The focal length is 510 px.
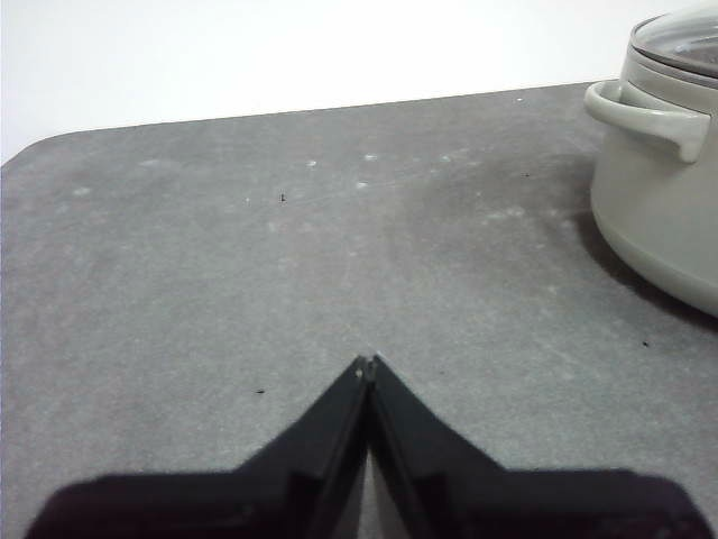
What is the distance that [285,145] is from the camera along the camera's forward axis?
0.604 meters

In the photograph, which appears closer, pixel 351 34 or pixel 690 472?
pixel 690 472

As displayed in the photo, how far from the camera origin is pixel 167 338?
1.058ft

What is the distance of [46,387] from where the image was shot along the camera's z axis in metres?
0.294

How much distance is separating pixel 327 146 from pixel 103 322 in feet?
1.093

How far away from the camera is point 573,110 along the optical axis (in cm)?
63.2

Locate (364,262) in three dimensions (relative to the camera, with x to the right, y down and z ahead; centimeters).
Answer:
(-0.3, -0.6, 38.2)

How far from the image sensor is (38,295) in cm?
37.2

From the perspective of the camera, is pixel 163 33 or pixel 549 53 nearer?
pixel 163 33

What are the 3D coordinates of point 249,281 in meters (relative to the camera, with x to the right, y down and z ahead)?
(-0.086, 0.008, 0.370)

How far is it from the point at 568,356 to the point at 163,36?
0.631 m

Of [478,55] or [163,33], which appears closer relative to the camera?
[163,33]

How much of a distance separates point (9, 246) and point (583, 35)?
72.0 centimetres

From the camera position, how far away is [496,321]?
0.316 meters

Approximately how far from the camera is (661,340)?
29.4 cm

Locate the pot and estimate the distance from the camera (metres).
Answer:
[662,190], 0.281 metres

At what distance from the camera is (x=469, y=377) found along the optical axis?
27.9cm

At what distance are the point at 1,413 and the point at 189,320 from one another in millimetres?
111
